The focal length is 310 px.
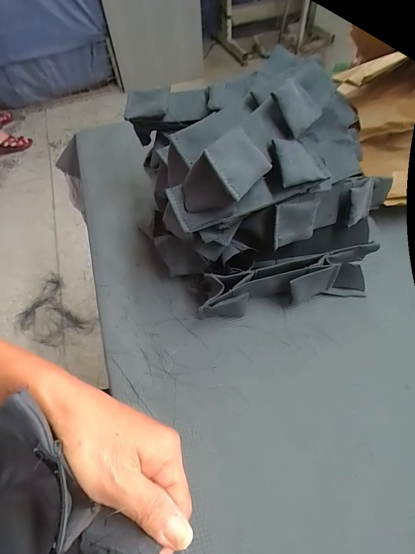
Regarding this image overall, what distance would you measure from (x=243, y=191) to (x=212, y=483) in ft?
0.800

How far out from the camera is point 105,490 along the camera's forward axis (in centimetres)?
16.7

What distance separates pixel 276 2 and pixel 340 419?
265.0 centimetres

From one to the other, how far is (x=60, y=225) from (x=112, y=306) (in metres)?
1.527

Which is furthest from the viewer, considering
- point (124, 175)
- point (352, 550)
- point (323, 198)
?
point (124, 175)

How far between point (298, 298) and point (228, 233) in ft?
0.331

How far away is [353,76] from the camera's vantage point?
1.269ft

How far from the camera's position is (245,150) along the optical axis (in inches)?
9.50

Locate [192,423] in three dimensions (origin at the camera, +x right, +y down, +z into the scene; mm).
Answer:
(-14, 135, 283)

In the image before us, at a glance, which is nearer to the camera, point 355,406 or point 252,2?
point 355,406

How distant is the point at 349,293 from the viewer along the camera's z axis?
0.346m

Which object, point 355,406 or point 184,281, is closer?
point 355,406

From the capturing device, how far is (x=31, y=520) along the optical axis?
0.223 meters

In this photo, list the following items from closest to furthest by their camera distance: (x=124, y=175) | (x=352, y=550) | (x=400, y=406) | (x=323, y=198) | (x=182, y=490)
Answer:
(x=182, y=490) → (x=352, y=550) → (x=400, y=406) → (x=323, y=198) → (x=124, y=175)

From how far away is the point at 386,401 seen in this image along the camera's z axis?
285 millimetres

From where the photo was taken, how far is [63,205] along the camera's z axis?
1757 millimetres

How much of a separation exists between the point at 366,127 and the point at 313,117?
0.194 metres

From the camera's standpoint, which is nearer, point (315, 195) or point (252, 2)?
point (315, 195)

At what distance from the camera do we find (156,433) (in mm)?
190

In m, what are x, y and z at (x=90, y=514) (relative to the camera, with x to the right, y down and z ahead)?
(-0.064, 0.130, 0.168)

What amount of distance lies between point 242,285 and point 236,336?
5.9 centimetres

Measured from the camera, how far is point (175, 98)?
0.347 metres

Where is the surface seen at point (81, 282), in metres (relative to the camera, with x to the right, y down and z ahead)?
(-0.569, 0.027, 1.382)
